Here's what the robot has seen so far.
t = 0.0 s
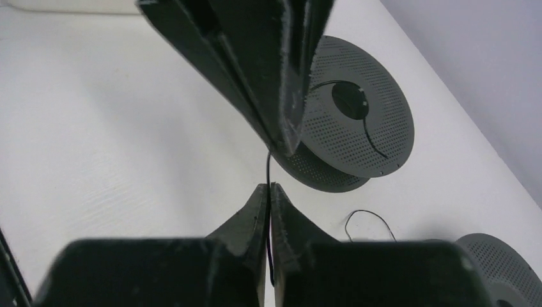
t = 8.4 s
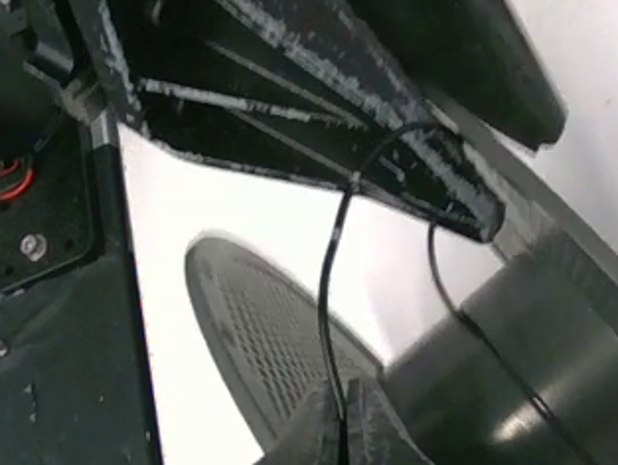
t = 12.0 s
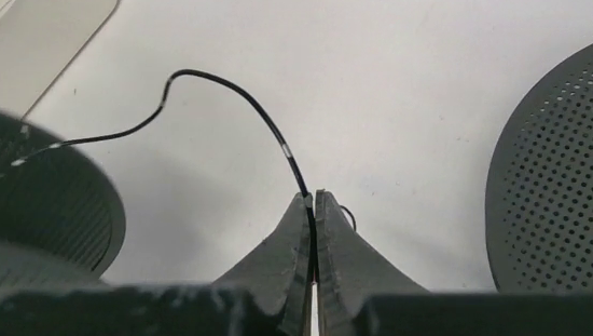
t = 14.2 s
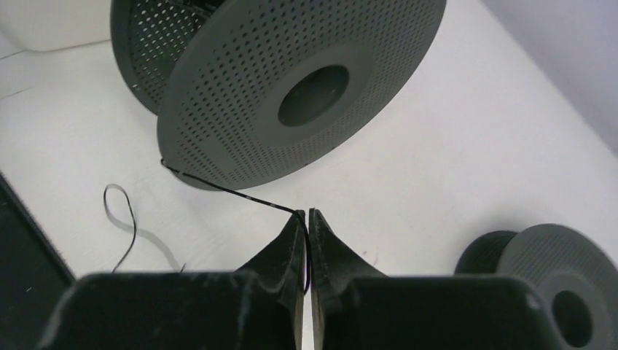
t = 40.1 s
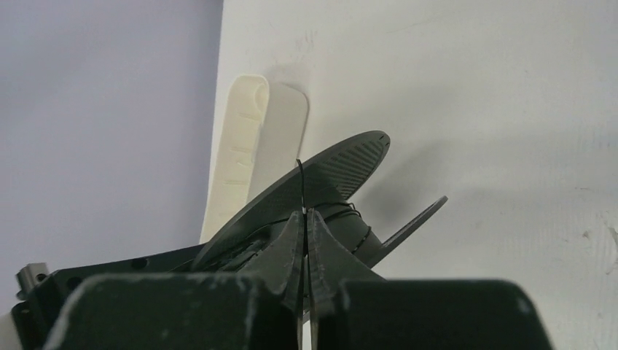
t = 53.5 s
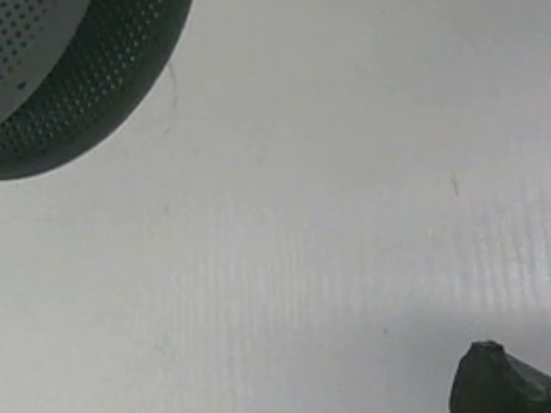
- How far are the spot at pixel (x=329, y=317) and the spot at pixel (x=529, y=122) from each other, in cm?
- 10 cm
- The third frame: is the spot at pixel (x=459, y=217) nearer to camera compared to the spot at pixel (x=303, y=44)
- Yes
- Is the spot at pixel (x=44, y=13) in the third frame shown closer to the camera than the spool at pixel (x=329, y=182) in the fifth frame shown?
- No
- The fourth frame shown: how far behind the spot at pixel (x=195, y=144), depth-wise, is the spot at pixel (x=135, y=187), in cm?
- 14 cm
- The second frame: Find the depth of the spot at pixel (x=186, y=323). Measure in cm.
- 41 cm
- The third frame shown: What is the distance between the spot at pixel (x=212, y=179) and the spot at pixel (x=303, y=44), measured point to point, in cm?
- 13 cm
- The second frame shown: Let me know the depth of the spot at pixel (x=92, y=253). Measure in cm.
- 45 cm
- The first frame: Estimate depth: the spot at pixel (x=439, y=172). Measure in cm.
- 45 cm
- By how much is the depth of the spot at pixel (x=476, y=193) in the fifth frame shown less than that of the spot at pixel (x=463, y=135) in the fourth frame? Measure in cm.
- 15 cm
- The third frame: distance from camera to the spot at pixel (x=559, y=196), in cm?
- 22 cm
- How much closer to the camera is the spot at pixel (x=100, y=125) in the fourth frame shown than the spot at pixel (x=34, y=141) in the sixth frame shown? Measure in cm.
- 6 cm
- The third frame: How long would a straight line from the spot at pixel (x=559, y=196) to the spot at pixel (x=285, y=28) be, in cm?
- 26 cm
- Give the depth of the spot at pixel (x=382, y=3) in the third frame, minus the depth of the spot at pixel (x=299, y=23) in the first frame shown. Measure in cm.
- 26 cm
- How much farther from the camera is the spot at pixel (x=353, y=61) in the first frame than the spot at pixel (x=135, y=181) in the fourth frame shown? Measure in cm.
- 5 cm
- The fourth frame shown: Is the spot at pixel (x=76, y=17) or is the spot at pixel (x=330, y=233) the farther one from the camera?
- The spot at pixel (x=76, y=17)
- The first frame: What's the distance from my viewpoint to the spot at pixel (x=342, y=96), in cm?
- 35 cm
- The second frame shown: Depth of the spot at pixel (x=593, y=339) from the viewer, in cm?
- 18 cm
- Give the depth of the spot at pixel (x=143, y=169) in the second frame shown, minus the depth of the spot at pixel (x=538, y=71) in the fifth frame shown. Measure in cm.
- 19 cm
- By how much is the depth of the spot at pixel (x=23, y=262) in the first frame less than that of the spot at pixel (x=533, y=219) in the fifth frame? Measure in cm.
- 5 cm
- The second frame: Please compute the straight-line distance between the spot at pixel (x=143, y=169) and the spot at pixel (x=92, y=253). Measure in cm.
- 5 cm
